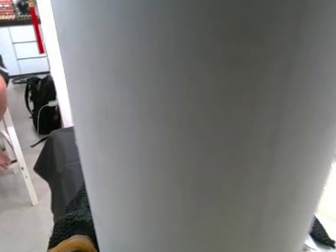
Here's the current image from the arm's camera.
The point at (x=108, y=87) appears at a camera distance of 1.8 in.
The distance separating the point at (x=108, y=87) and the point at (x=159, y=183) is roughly 0.8 in.
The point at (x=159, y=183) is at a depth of 2.0 in.
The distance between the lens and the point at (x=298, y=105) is 1.8 in.
